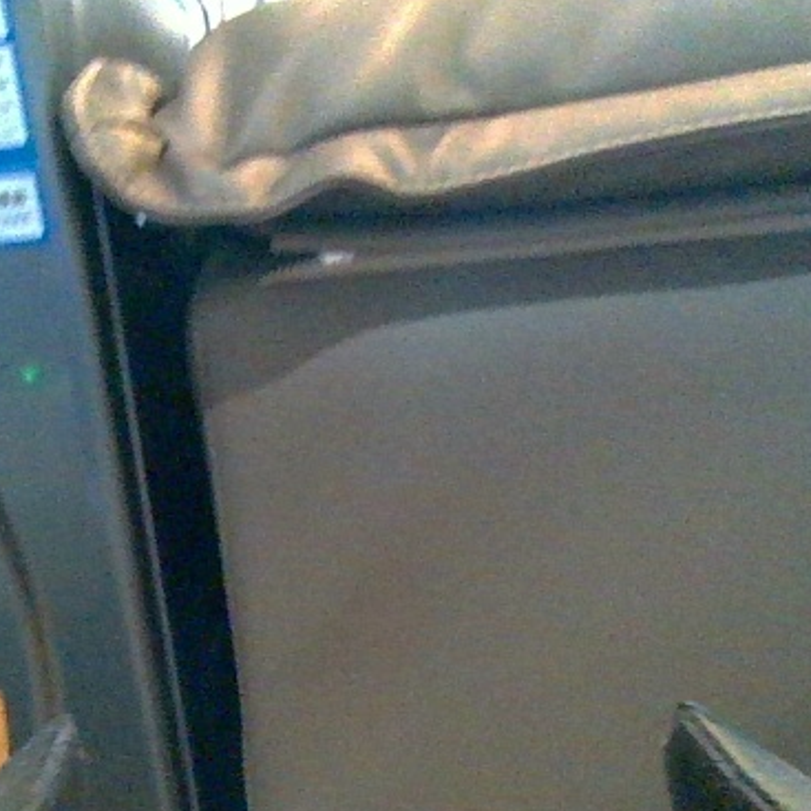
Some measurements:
required lateral move for the folded beige cushion @ (460,93): right
the folded beige cushion @ (460,93) distance along gripper axis: 0.251 m
the folded beige cushion @ (460,93) offset above or below gripper aim (wrist camera): up 0.051 m
